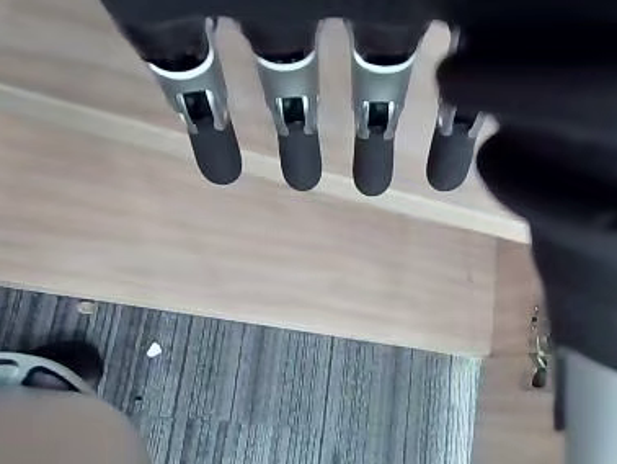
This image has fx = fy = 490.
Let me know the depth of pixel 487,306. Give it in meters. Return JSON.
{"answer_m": 0.638}
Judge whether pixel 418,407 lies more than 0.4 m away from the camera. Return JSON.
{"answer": true}
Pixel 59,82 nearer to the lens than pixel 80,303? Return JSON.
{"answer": true}
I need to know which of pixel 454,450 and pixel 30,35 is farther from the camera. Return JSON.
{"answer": "pixel 454,450"}
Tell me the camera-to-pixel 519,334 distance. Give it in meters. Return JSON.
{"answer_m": 0.580}
